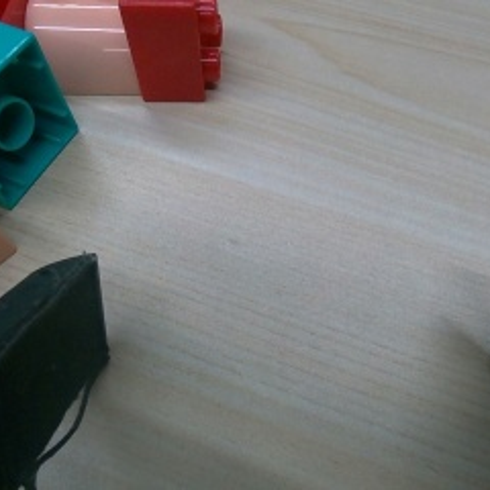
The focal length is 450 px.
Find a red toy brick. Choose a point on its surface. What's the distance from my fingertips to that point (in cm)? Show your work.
Where the fingertips would meet: pixel (295, 270), depth ≈ 11.2 cm
Red toy brick: pixel (172, 25), depth ≈ 11.3 cm
Ahead = object depth − fingertip depth = 11.3 − 11.2 = 0.1 cm
Right of the fingertips ≈ -3.1 cm
Down from the fingertips ≈ -6.3 cm
Total distance = √(ahead² + right² + down²) = √(0.1² + (-3.1)² + (-6.3)²) = 7.0 cm
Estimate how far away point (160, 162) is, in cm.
12.6
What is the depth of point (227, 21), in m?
0.156
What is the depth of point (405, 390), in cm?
9.7
